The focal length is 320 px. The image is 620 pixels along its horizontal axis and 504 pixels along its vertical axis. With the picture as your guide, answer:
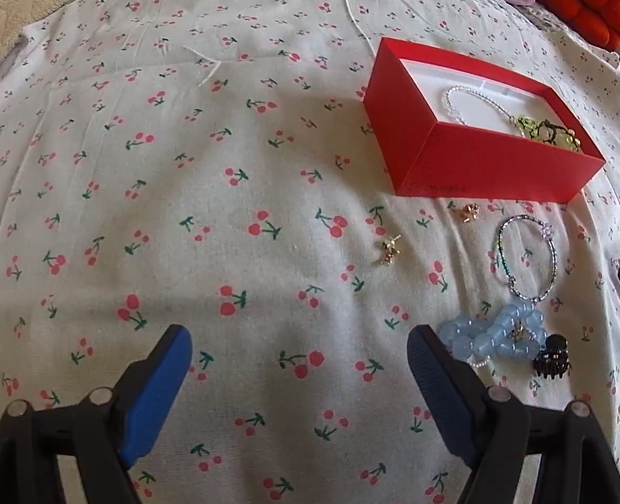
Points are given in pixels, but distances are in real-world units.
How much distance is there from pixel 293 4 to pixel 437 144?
0.254 metres

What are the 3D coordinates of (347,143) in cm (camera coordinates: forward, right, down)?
(19.9, 2.4, -7.0)

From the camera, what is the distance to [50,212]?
148mm

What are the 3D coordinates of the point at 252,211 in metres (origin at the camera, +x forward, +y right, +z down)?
(0.158, -0.028, -0.020)

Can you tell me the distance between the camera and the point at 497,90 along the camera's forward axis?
20.5 centimetres

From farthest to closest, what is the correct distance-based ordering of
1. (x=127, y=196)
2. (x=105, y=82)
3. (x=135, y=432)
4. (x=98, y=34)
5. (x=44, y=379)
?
(x=98, y=34) → (x=105, y=82) → (x=127, y=196) → (x=44, y=379) → (x=135, y=432)

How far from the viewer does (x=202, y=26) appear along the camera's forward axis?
22.1 cm

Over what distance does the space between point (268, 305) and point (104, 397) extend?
0.085 meters

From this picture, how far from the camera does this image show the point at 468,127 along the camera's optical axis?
0.137 meters

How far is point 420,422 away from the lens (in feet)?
0.418

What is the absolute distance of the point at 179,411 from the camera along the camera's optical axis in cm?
11.7

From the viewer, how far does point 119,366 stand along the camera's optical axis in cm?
11.9

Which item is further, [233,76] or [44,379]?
[233,76]

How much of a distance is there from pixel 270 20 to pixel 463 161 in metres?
0.229

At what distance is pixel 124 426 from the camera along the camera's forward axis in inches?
2.31

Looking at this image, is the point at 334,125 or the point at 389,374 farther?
the point at 334,125

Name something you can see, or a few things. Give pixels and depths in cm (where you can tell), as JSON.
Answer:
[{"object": "red box", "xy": [478, 157], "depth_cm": 15.7}, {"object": "cherry-print bedspread", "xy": [206, 208], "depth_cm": 15.3}, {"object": "chunky blue bead bracelet", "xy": [493, 337]}]

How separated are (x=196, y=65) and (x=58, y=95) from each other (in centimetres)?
13.1
